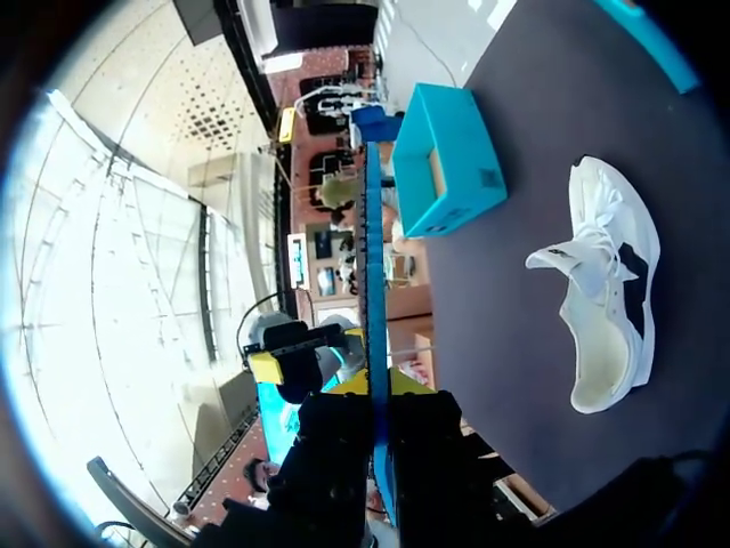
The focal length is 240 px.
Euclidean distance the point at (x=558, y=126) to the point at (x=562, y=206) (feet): 0.4
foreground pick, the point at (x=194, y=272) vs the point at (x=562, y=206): point at (x=562, y=206)
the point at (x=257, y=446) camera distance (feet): 9.8
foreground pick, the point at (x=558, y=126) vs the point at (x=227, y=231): point at (x=558, y=126)
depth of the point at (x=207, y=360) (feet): 13.6
